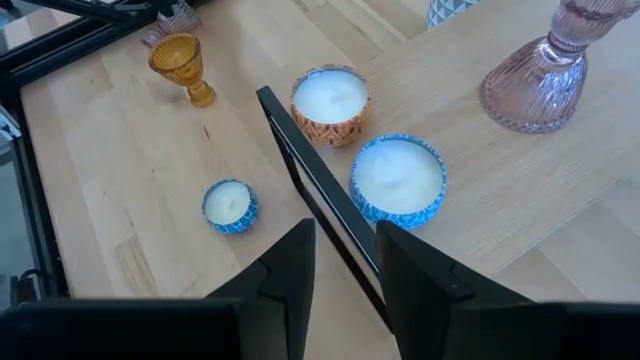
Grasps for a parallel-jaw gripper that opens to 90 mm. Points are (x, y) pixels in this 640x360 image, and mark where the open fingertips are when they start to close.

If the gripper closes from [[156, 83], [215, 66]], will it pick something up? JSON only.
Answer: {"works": true}

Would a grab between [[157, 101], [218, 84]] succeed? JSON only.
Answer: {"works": false, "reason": "slips"}

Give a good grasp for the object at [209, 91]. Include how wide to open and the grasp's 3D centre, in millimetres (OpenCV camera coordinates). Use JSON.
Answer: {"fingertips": [[154, 85], [213, 52]], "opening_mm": 89, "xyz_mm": [-180, -147, 433]}

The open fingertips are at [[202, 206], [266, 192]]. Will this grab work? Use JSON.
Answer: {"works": true}

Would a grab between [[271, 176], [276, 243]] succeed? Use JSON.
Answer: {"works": false, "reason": "misses"}

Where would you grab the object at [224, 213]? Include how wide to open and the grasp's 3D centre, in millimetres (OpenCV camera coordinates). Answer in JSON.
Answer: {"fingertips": [[209, 234], [259, 186]], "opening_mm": 83, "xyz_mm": [-102, 39, 397]}

